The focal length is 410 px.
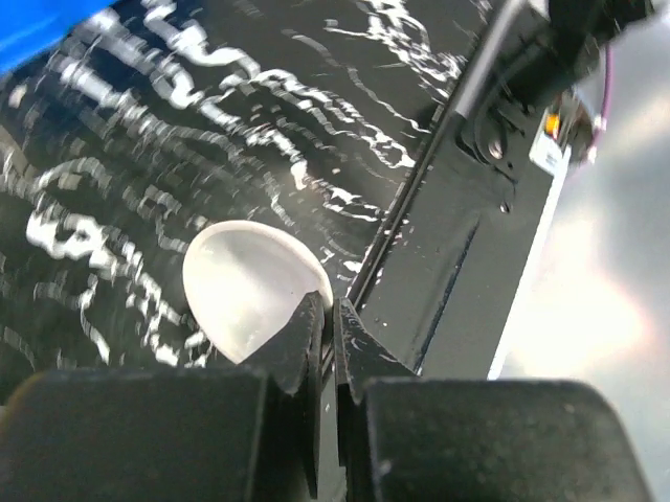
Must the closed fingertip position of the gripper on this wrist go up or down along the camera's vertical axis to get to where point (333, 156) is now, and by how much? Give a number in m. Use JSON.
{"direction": "up", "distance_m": 0.098}

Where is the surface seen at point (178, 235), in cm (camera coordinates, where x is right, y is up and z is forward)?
(-10.7, 1.3, 27.5)

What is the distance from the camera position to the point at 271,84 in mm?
321

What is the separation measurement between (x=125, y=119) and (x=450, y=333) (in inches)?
11.25

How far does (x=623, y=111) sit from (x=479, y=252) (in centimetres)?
27.4

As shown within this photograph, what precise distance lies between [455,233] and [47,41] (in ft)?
1.067

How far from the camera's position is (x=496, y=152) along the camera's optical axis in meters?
0.371

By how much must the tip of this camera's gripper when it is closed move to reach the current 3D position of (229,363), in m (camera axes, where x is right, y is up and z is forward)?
(-0.068, -0.052, 0.118)

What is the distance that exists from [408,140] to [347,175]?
0.228 ft

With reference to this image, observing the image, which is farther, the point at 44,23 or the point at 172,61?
the point at 172,61

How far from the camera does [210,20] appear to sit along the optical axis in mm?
316

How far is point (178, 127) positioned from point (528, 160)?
0.309m

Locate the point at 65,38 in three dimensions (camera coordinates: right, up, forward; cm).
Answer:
(-18.7, 14.9, 27.8)

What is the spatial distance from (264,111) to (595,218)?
332 mm

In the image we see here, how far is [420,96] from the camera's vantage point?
1.199 feet

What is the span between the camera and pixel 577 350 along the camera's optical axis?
0.360m

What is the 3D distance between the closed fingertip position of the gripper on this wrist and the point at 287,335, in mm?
47

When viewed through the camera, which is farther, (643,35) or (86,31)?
(643,35)

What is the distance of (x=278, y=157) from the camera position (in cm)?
31.0

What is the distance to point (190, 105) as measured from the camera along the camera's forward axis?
0.973 feet

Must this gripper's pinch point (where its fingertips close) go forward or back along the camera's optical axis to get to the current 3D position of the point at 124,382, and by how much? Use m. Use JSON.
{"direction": "back", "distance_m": 0.115}

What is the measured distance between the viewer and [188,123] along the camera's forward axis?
293 millimetres

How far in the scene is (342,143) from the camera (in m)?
0.330

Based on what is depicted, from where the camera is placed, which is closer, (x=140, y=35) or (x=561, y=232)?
(x=140, y=35)

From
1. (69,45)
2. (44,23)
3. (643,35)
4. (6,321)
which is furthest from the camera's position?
(643,35)

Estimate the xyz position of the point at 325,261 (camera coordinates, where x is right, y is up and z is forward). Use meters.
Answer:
(-0.009, -0.005, 0.305)

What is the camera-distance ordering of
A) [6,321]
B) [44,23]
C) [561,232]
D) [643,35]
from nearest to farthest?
[6,321] → [44,23] → [561,232] → [643,35]
